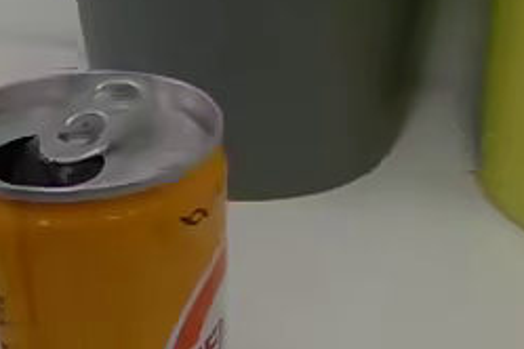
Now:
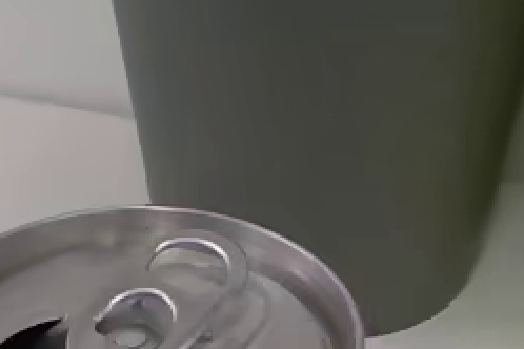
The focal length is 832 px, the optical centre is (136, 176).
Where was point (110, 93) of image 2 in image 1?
[54, 27]
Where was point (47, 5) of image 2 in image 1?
out of view
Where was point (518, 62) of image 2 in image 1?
out of view
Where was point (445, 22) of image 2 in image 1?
out of view
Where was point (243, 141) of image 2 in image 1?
out of view
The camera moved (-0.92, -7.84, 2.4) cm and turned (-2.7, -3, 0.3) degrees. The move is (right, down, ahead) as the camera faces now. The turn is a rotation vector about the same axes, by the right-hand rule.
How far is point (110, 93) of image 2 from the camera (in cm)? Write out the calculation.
Same point in image 1: (54, 27)
Lens distortion: small
Without the rotation = (54, 27) rotated by (2.7, 3, -0.3) degrees = (96, -13)
Shift in y = -13 - 93 = -106 px
Pixels from centre = -13 - 176 = -189 px
Depth = (focal length × move down - pixels from centre × move ahead) / shift = (832 × (-7.84) - (-189) × 2.4) / (-106) = (-6522.88 - (-453.6)) / (-106) = -6069.28 / (-106) = 57.3 cm
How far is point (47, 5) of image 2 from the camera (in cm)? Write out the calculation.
Same point in image 1: out of view, so can't triangulate
Estimated depth ≈ 55.9 cm
